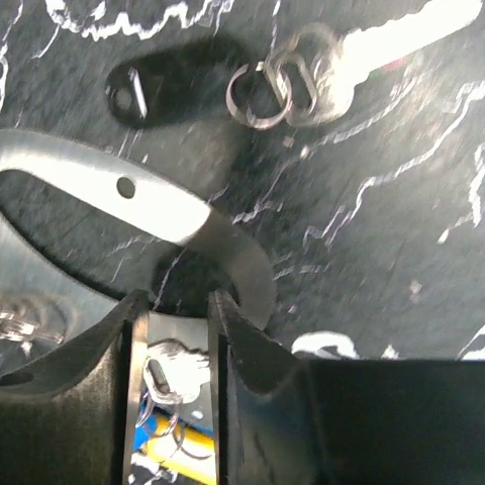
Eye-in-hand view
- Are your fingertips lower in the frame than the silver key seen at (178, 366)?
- No.
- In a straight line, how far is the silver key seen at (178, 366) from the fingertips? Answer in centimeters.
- Approximately 3.5 cm.
